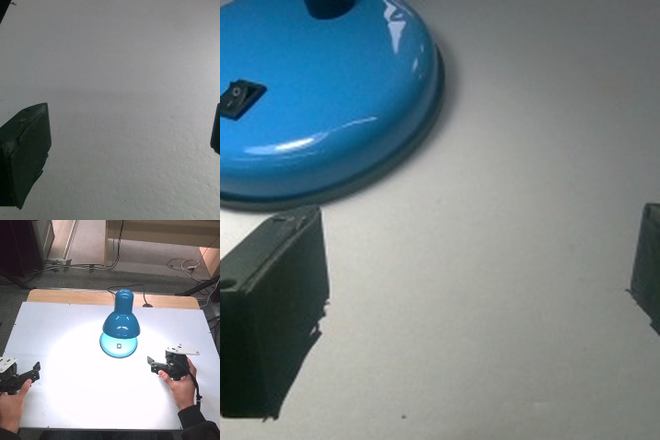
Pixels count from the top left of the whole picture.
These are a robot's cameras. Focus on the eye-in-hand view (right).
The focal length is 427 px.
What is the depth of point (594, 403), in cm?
12.9
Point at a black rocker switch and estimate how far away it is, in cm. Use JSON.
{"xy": [236, 100], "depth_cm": 17.9}
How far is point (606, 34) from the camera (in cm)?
23.0
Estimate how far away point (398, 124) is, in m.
0.178
